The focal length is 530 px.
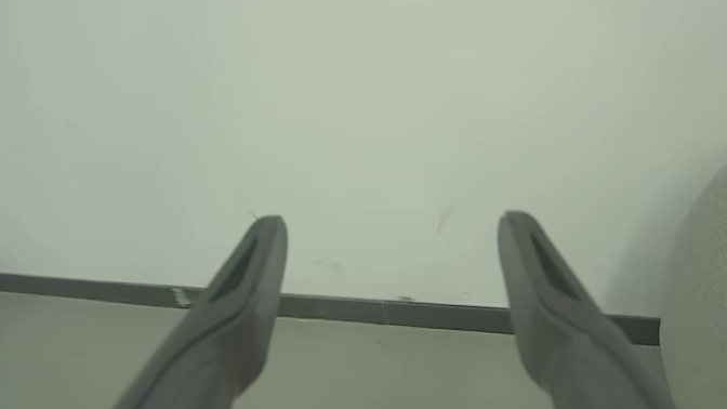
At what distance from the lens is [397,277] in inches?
29.95

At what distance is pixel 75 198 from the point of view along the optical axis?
847 mm

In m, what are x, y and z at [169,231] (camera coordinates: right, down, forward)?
(-0.304, 0.041, 0.832)

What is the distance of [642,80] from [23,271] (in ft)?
3.502

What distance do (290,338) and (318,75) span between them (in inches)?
17.04

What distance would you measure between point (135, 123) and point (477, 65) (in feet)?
1.525

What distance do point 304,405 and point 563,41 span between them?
55.6cm

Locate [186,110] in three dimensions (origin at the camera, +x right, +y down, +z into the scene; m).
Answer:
(-0.230, -0.122, 0.692)

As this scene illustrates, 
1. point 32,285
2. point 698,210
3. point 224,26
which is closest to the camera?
point 698,210

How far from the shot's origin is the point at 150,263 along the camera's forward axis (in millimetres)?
887

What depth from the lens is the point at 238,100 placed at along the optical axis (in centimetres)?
66.0

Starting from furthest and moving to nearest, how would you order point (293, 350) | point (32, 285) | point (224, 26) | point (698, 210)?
point (32, 285)
point (293, 350)
point (224, 26)
point (698, 210)

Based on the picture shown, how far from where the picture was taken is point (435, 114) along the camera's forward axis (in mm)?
598

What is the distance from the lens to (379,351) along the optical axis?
31.10 inches

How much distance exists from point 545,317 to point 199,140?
684mm

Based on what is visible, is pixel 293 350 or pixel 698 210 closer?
pixel 698 210

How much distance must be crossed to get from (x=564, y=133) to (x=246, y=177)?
410 mm

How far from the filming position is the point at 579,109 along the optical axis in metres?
0.551

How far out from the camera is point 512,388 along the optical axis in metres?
0.691

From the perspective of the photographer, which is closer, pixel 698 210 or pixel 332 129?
pixel 698 210

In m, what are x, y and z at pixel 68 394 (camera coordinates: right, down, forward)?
(-0.448, 0.289, 0.796)

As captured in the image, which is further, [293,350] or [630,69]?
[293,350]

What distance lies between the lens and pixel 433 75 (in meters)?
0.573
